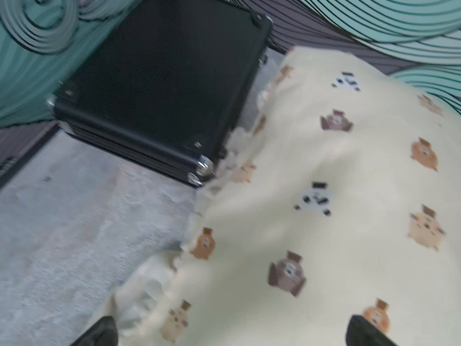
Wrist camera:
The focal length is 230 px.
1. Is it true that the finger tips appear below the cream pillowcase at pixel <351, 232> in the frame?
Yes.
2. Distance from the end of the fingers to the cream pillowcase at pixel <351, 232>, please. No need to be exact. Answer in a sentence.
The distance separating the cream pillowcase at pixel <351, 232> from the fingertips is 13 cm.
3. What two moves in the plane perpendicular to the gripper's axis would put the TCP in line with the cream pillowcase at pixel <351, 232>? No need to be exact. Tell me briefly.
Shift 9 cm right and 2 cm down.
